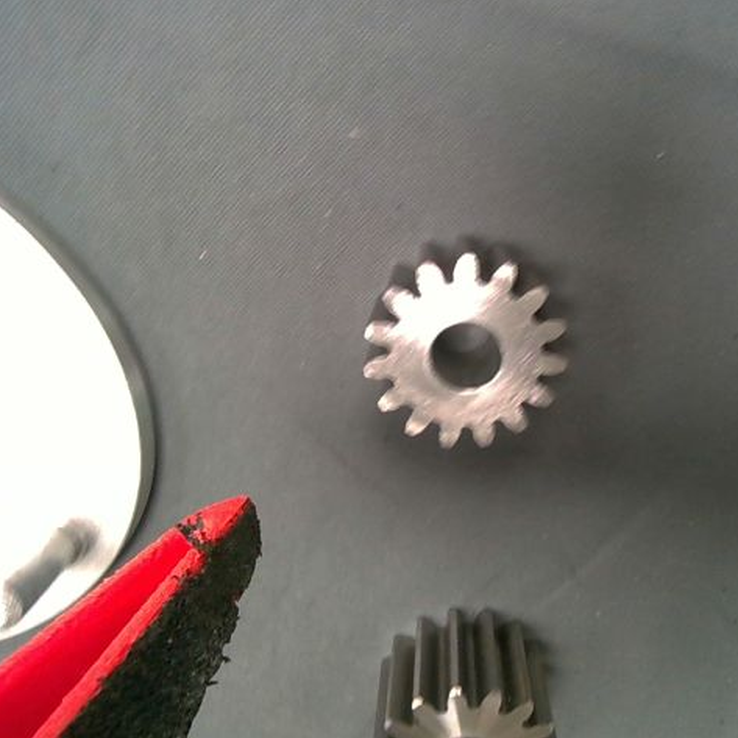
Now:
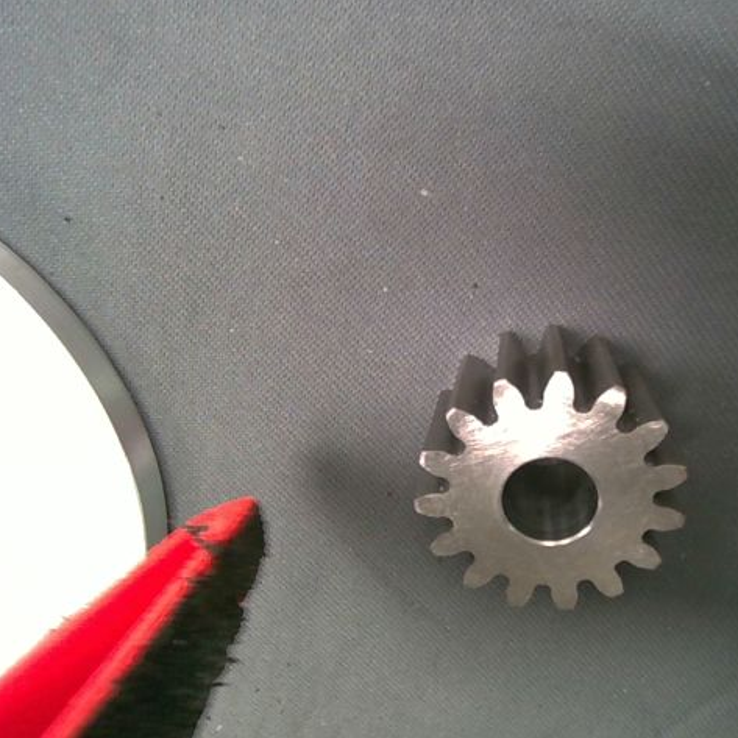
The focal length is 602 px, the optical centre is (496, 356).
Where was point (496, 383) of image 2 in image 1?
[419, 269]
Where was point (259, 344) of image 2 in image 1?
[226, 265]
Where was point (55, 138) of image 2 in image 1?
[39, 99]
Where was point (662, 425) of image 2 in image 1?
[541, 290]
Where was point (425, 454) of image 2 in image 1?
[368, 329]
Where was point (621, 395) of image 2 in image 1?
[511, 269]
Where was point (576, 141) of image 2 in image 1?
[467, 89]
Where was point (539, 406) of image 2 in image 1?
[451, 281]
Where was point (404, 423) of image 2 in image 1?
[350, 324]
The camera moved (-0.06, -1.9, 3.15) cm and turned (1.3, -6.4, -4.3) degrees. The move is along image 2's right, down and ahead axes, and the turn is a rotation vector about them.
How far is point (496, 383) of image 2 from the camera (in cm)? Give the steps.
In image 1: (419, 269)
Lens distortion: small
Without the rotation = (419, 269) rotated by (-1.3, 6.4, 4.3) degrees = (493, 281)
Parallax in y = 281 - 383 = -102 px
Pixels from centre = 281 - 356 = -75 px
Depth = (focal length * move down - pixels from centre * move ahead) / parallax = (602 * (-1.9) - (-75) * 3.15) / (-102) = (-1143.8 - (-236.25)) / (-102) = -907.55 / (-102) = 8.9 cm
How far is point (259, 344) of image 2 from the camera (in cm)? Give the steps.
In image 1: (226, 265)
Lens distortion: small
Without the rotation = (226, 265) rotated by (-1.3, 6.4, 4.3) degrees = (311, 266)
Parallax in y = 266 - 344 = -78 px
Pixels from centre = 266 - 356 = -90 px
Depth = (focal length * move down - pixels from centre * move ahead) / parallax = (602 * (-1.9) - (-90) * 3.15) / (-78) = (-1143.8 - (-283.5)) / (-78) = -860.3 / (-78) = 11.0 cm
